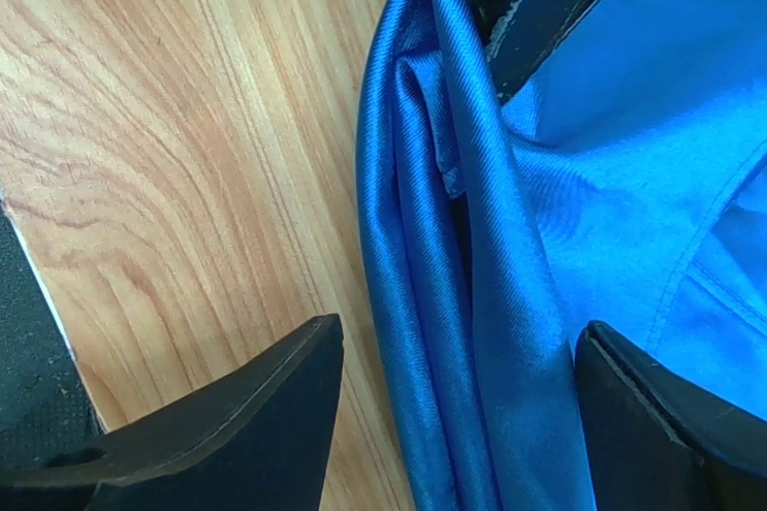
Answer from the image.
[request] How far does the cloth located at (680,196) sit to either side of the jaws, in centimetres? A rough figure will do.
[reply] Right: 6 cm.
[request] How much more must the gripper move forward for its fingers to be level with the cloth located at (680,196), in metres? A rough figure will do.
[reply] Approx. 0.05 m.
